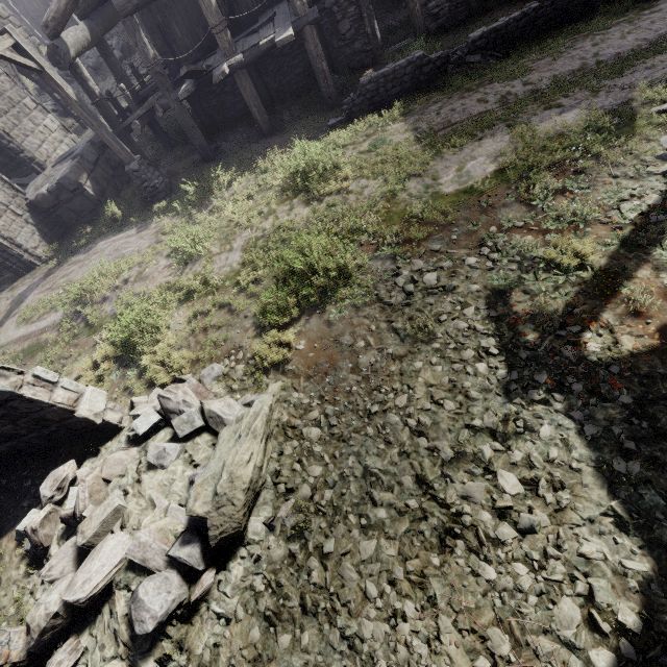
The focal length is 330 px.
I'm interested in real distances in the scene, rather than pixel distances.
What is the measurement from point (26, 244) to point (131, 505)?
38.6ft

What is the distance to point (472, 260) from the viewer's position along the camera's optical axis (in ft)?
18.4

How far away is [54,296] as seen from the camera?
9.74m

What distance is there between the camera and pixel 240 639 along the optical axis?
3.90m

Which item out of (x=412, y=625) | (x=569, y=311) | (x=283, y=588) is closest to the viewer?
(x=412, y=625)

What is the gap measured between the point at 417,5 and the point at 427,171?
7867 millimetres

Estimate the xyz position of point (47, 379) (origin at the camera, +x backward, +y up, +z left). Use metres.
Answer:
(-5.27, -0.73, 4.52)

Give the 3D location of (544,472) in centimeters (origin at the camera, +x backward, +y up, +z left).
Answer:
(-373, -156, -236)

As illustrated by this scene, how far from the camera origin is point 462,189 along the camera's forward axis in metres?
6.60

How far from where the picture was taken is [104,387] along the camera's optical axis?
6852 millimetres

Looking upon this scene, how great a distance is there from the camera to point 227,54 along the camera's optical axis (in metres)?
9.66

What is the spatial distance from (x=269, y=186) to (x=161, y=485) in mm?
7617

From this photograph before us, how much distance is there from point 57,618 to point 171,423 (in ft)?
8.38

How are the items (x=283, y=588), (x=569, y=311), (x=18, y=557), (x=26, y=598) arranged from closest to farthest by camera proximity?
(x=283, y=588) < (x=569, y=311) < (x=26, y=598) < (x=18, y=557)

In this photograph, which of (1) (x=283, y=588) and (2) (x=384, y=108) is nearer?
(1) (x=283, y=588)

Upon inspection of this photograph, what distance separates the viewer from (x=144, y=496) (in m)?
4.70

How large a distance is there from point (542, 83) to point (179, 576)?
11.4 metres

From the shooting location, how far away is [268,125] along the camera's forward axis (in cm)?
1113

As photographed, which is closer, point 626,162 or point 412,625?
point 412,625

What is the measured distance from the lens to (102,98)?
1048 centimetres

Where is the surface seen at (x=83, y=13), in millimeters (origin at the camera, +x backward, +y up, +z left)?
(-10625, 10210, 7952)

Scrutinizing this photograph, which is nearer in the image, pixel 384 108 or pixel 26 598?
pixel 26 598

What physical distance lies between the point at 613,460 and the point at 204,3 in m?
13.0
